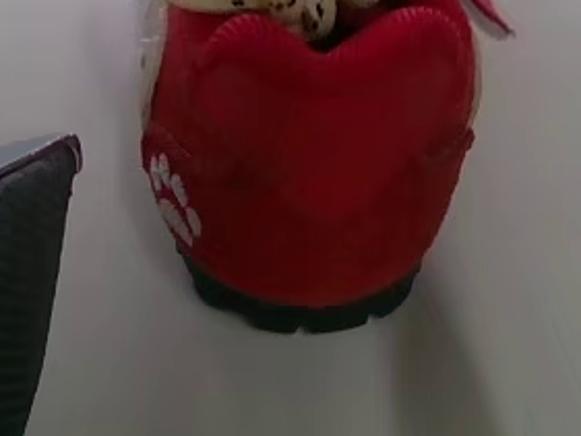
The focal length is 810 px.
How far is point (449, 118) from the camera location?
0.118 m

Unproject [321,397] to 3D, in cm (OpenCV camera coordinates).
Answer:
(0.5, 2.9, 13.7)

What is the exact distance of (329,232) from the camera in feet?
0.401

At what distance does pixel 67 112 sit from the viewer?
17.0 cm

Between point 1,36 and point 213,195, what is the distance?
0.097m

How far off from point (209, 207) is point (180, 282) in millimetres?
32

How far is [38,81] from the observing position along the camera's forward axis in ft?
0.577

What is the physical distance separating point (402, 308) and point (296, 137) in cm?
5.2

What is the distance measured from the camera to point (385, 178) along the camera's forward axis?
0.391ft

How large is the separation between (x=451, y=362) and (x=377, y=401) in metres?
0.015

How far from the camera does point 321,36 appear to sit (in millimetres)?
105

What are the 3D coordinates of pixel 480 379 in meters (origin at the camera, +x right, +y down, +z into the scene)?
(0.032, 0.027, 0.141)

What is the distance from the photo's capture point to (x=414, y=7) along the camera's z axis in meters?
0.108

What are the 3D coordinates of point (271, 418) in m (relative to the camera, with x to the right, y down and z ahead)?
(-0.004, 0.032, 0.134)

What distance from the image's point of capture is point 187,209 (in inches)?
4.76

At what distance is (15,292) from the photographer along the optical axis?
0.079 m

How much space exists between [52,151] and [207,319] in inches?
2.13
